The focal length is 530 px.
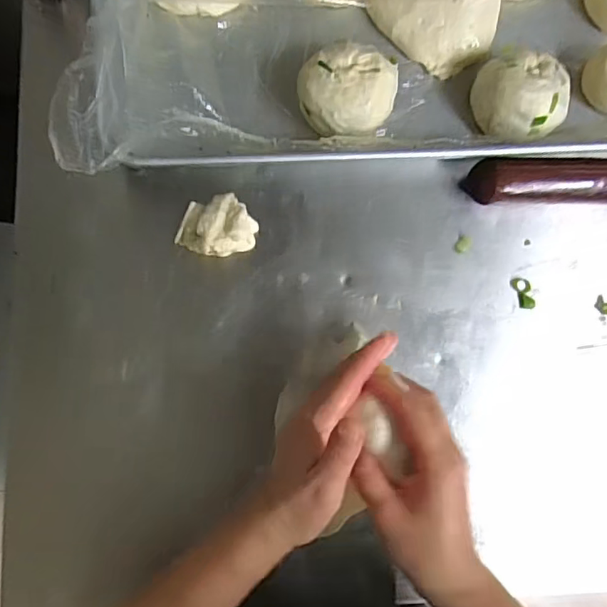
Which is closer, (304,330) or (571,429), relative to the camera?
(304,330)

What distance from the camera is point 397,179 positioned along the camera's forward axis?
1.488ft

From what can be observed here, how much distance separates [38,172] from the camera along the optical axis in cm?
42.5

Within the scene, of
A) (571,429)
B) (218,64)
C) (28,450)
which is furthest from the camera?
(571,429)

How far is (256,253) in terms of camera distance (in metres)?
0.44

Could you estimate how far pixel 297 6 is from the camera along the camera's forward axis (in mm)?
461

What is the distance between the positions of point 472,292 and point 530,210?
91 mm

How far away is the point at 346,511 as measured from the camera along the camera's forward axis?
0.43 meters

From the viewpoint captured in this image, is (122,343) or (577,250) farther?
(577,250)

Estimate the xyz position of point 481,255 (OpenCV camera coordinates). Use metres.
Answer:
(0.157, -0.042, 0.465)

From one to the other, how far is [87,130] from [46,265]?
0.378ft

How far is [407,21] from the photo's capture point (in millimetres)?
451

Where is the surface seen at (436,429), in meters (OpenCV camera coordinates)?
(0.087, 0.083, 0.348)

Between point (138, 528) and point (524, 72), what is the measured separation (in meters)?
0.47

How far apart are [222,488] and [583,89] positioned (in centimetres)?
47.4

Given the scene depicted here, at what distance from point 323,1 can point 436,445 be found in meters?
0.38

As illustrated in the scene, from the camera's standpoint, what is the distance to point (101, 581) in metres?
0.38

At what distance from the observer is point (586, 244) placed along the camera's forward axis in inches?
18.95

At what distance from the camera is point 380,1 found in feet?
1.49

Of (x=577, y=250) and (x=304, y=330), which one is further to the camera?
(x=577, y=250)

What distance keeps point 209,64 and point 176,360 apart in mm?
246

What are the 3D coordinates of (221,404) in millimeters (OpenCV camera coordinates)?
(-67, 82, 428)

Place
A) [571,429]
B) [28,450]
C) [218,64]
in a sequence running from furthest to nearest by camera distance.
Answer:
[571,429] > [218,64] > [28,450]
